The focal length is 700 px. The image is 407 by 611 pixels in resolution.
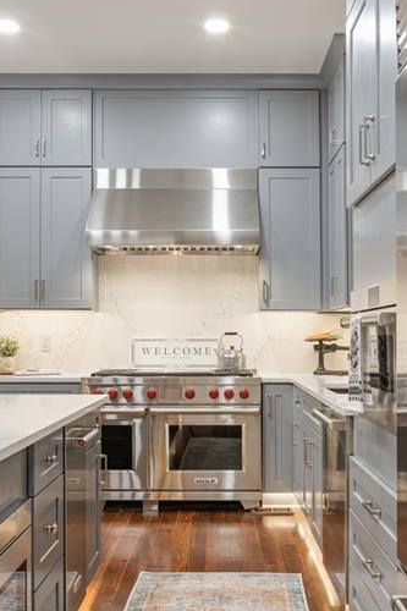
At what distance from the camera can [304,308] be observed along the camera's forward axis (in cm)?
490

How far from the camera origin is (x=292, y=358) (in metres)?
5.18

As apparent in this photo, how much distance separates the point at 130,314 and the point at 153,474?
1247mm

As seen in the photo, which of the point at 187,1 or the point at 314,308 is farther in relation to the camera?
the point at 314,308

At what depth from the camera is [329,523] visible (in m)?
2.99

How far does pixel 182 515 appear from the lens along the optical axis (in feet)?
14.8

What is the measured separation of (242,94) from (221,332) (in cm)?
173

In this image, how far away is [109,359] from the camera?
17.1ft

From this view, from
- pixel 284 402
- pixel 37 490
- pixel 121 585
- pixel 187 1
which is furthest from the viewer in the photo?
pixel 284 402

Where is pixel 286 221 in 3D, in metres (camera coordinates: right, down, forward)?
(0.59, -0.59, 4.93)

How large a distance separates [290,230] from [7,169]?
2.04 meters

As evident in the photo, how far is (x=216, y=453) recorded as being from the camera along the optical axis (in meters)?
4.61

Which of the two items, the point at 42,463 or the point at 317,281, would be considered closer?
the point at 42,463

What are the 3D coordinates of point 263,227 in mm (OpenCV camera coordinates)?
(425, -548, 4927)

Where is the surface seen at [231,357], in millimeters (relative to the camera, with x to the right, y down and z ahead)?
(200, 368, 4920)

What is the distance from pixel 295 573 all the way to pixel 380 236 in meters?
1.89

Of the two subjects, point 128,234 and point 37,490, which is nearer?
point 37,490

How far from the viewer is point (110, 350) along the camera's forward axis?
522 cm

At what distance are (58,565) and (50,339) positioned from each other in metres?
2.99

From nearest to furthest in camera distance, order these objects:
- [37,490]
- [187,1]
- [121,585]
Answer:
1. [37,490]
2. [121,585]
3. [187,1]

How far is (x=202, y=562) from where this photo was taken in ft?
11.7

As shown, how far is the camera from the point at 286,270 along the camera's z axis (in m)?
4.92

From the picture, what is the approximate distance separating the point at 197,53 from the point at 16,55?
3.92ft
